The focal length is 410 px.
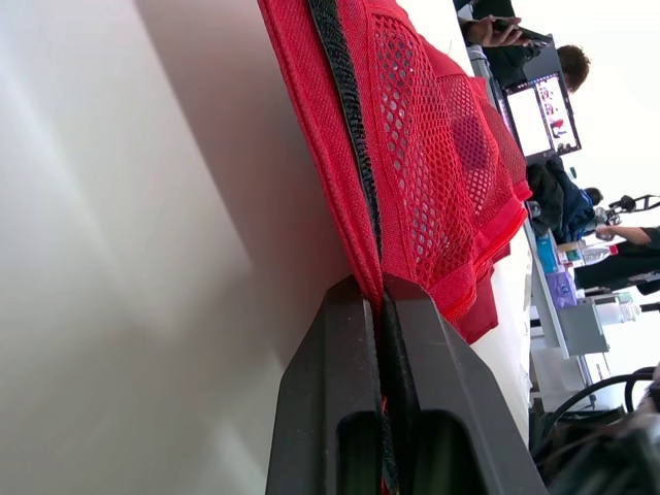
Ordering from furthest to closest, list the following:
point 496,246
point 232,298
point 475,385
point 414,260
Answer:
point 496,246 → point 414,260 → point 232,298 → point 475,385

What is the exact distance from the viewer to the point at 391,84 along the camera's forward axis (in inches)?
4.64

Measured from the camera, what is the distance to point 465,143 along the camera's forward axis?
0.621 ft

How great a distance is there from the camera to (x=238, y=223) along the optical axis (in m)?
0.093

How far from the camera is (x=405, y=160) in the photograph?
119mm

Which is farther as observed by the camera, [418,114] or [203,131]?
[418,114]

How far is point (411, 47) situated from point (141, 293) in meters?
0.113

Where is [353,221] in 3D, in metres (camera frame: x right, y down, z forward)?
(0.004, -0.006, 0.085)

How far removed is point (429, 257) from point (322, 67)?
65 millimetres

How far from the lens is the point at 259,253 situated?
0.097 metres

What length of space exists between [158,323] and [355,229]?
0.042 meters

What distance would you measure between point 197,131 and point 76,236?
0.037 meters

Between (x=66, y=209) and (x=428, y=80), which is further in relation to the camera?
(x=428, y=80)

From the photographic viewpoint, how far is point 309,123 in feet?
0.278

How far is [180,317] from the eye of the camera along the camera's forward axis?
0.249 feet

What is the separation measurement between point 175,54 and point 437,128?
3.46 inches

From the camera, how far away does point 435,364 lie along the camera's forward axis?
6.4cm

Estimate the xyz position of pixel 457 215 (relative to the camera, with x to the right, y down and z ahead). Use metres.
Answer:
(0.043, -0.011, 0.140)

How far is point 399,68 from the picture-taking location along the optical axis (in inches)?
4.85

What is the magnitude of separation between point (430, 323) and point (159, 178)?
6.0 cm

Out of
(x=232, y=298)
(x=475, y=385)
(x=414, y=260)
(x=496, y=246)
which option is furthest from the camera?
(x=496, y=246)

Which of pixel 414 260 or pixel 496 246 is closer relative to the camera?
pixel 414 260

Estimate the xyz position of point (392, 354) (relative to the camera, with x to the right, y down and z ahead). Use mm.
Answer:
(10, 18, 69)
